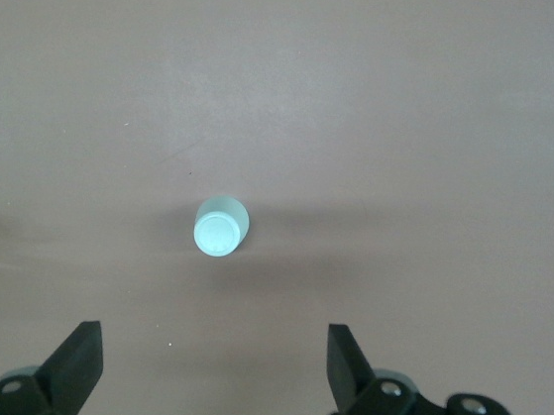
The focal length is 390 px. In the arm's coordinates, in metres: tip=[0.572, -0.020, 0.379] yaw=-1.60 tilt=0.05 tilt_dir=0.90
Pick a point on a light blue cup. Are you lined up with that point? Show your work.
Light blue cup: pixel (220, 229)
Where the gripper would land: (243, 214)
Error right in the image ≈ -0.027 m
Error up in the image ≈ -0.009 m
Image right, in the arm's axes = (cos(yaw), sin(yaw)) = (cos(-1.60), sin(-1.60)) = (-0.029, -1.000)
Image up, in the arm's axes = (-sin(yaw), cos(yaw)) = (1.000, -0.029)
Move = error right * image right + error up * image up = -0.027 * (-0.029, -1.000) + (-0.009) * (1.000, -0.029) = (-0.008, 0.027) m
Goal = tip + move = (0.572, -0.020) + (-0.008, 0.027) = (0.564, 0.007) m
Distance to move = sqrt((-0.008)^2 + 0.027^2) = 0.028 m
Lined up (within 0.02 m)? 0.028 >= 0.02, so no
